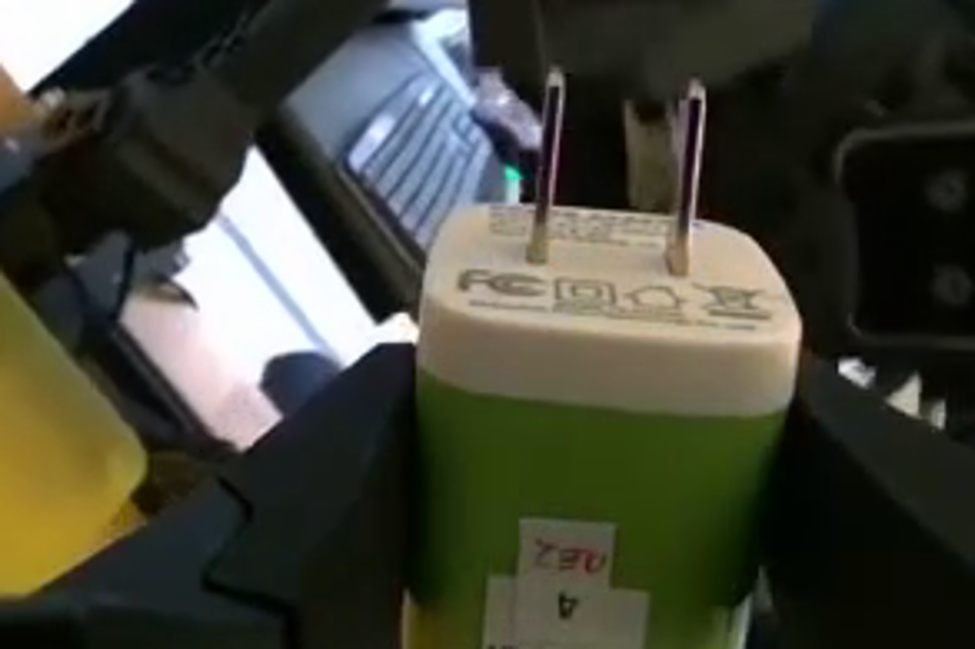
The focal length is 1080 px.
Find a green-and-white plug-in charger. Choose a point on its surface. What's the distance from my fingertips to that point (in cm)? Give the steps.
Where the fingertips would meet: at (575, 392), depth ≈ 11.0 cm
Green-and-white plug-in charger: at (610, 371), depth ≈ 8.6 cm
Forward = object depth - fingertip depth = 8.6 - 11.0 = -2.4 cm
Right of the fingertips ≈ 0.1 cm
Down from the fingertips ≈ -0.6 cm
Distance = sqrt(forward^2 + right^2 + down^2) = sqrt((-2.4)^2 + 0.1^2 + (-0.6)^2) = 2.5 cm
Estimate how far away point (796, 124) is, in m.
0.217
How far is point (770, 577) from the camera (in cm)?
9.2
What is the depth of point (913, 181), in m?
0.216
